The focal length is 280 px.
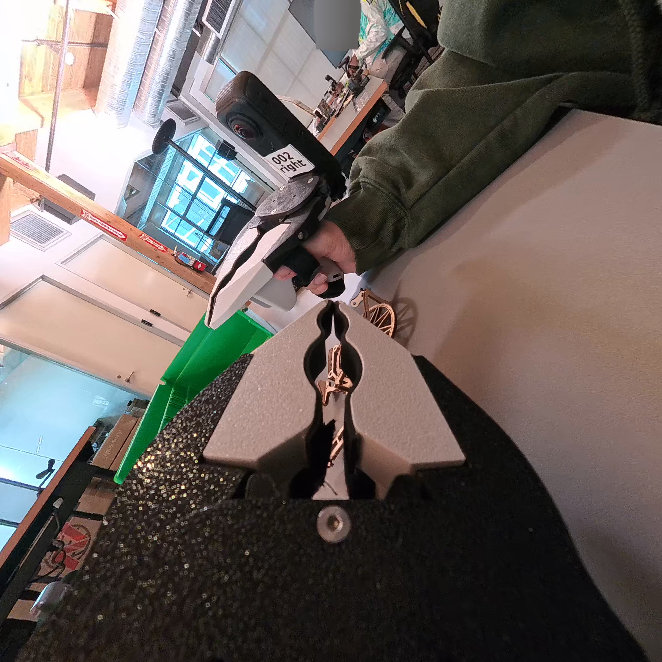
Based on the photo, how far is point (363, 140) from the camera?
6.249ft

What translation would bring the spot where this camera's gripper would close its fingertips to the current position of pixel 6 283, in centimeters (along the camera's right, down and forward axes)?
(-380.4, -54.1, 310.6)

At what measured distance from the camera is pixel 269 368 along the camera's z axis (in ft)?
0.296

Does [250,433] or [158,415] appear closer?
[250,433]

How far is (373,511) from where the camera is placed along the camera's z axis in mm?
51

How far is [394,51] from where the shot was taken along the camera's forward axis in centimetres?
221.1

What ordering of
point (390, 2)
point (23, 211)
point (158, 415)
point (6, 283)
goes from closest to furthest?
point (158, 415)
point (390, 2)
point (6, 283)
point (23, 211)

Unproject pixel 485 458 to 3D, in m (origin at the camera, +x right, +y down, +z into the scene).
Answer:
(0.036, 0.030, 0.065)

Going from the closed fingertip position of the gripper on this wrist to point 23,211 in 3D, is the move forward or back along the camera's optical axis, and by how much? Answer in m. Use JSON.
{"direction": "forward", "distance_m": 3.627}

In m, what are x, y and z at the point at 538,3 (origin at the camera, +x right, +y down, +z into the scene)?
(0.126, -0.198, 0.168)

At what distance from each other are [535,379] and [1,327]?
476.2 cm

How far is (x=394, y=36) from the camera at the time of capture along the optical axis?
219.9cm

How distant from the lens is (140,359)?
3862 millimetres

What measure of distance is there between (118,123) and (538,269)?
5680 mm

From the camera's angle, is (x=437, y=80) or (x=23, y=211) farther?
(x=23, y=211)

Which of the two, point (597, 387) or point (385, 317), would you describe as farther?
point (385, 317)

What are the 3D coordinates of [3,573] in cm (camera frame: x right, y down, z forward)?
(-122.6, 91.1, 104.1)

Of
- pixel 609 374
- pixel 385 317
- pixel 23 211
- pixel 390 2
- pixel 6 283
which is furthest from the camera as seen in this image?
pixel 23 211

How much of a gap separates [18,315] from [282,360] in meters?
4.778

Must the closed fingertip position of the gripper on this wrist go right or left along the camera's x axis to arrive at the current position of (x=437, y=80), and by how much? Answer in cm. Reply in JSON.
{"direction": "right", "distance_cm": 8.8}

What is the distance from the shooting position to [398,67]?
2.229 meters

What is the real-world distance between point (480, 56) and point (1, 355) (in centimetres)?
461.6

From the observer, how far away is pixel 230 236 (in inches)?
84.37

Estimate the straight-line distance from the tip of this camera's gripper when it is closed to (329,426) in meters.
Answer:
0.115

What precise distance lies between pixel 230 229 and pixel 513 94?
2.155 metres

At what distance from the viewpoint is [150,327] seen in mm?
4090

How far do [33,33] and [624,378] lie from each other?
17.495 feet
